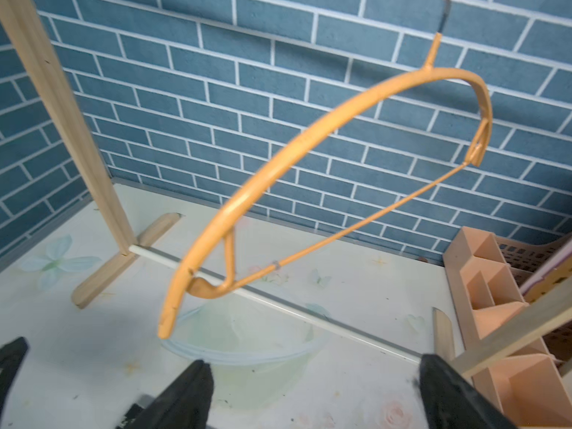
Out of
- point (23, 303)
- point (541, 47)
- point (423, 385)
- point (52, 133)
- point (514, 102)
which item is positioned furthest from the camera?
point (52, 133)

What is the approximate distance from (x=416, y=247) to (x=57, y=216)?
2.624 ft

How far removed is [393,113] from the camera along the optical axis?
424mm

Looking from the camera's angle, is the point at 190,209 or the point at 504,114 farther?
the point at 190,209

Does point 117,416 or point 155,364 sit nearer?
point 117,416

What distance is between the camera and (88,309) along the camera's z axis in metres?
0.437

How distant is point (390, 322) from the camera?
17.65 inches

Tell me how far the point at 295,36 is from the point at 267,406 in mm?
519

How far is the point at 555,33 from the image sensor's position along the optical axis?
0.308 metres

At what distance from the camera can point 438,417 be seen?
76 mm

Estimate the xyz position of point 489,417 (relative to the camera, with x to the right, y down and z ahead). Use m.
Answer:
(0.052, 0.048, 0.057)

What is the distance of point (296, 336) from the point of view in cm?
42.1

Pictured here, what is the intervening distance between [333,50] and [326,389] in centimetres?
49.0

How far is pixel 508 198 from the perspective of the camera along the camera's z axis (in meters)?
0.450

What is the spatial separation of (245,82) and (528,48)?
17.00 inches

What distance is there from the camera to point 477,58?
1.139 feet

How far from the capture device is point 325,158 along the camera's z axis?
0.518 meters

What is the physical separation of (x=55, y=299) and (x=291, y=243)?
41.9cm

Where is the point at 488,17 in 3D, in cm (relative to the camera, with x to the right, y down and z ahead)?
(27.2, -24.6, 32.0)

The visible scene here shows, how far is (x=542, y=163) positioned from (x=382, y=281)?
0.344 meters

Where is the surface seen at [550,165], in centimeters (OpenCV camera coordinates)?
(46.2, -8.1, 39.6)

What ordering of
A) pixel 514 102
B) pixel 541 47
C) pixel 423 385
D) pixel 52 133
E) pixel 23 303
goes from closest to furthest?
pixel 423 385
pixel 541 47
pixel 514 102
pixel 23 303
pixel 52 133

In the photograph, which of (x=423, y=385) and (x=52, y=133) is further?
(x=52, y=133)
